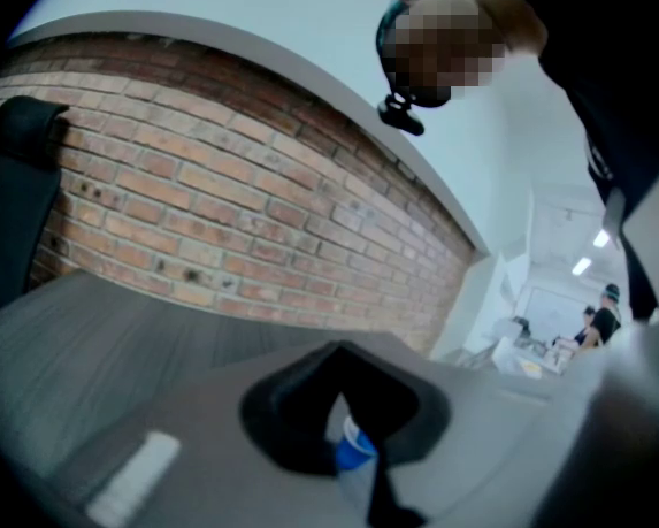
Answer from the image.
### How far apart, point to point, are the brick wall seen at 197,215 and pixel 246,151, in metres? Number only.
0.193

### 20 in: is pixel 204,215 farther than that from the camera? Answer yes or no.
no

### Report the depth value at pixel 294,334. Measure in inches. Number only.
18.9

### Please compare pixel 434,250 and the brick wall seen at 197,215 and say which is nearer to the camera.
brick wall seen at 197,215

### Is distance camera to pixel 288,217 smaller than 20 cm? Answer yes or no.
no

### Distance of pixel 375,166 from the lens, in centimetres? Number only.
51.1

